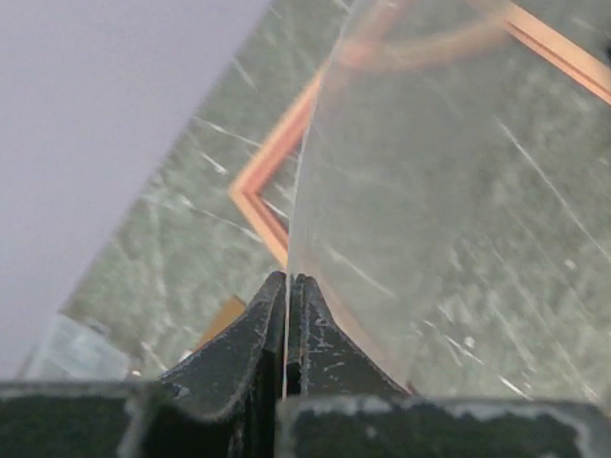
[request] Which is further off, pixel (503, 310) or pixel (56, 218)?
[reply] pixel (56, 218)
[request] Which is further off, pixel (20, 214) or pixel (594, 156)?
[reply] pixel (20, 214)
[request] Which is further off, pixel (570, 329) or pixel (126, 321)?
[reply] pixel (126, 321)
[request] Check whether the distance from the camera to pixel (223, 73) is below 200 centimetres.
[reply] yes
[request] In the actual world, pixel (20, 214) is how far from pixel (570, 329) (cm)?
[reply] approx. 58.3 centimetres
